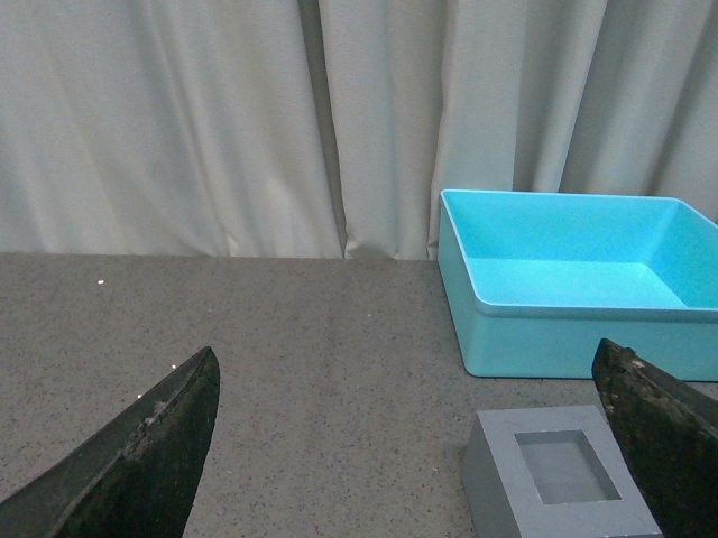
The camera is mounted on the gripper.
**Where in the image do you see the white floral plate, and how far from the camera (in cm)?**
can't see any white floral plate

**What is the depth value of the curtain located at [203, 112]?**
52.6cm

